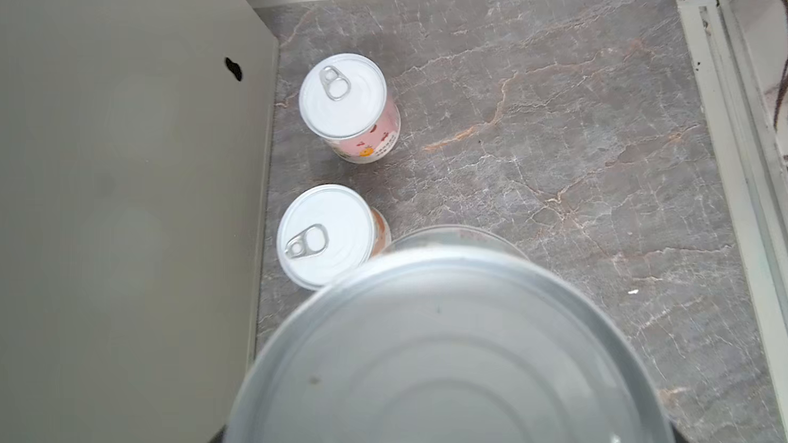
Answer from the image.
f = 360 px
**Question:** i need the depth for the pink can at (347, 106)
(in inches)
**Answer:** 12.0 in

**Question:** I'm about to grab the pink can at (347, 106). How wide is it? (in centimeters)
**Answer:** 7.2 cm

